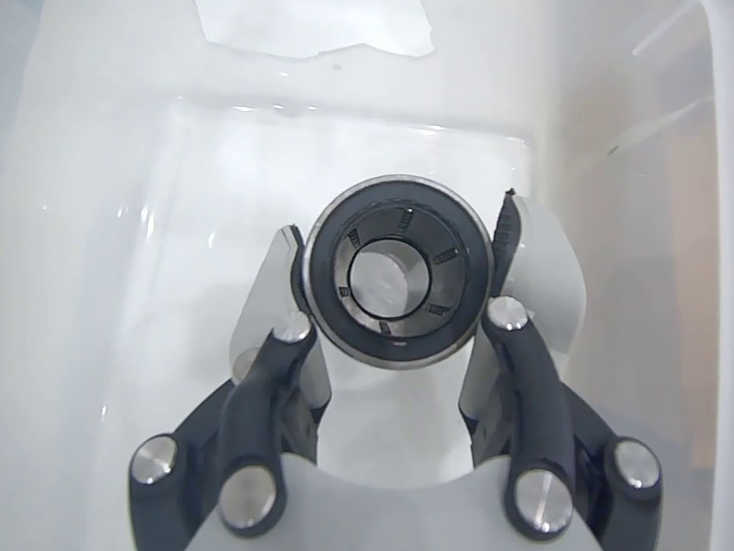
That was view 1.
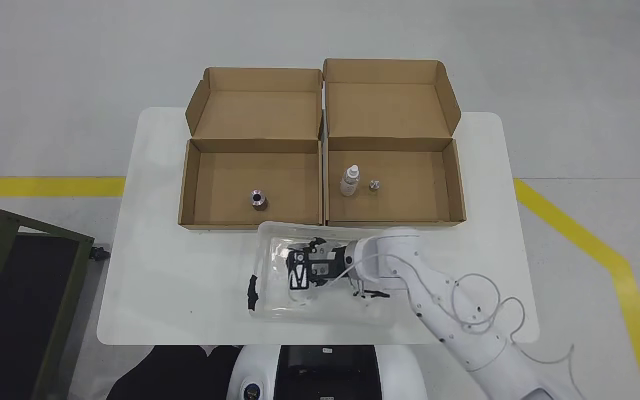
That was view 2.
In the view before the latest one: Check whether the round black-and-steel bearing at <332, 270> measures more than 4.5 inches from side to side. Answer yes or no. No
